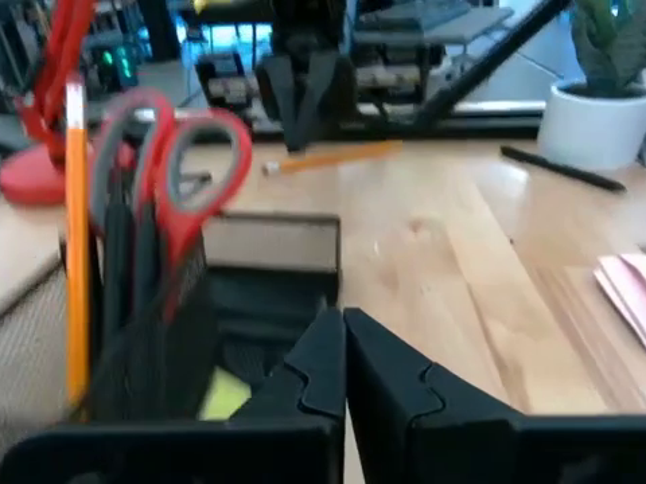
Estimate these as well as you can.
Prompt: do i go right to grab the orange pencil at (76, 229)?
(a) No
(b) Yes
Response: (a) No

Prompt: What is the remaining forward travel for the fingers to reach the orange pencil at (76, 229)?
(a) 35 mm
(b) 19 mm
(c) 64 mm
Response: (c) 64 mm

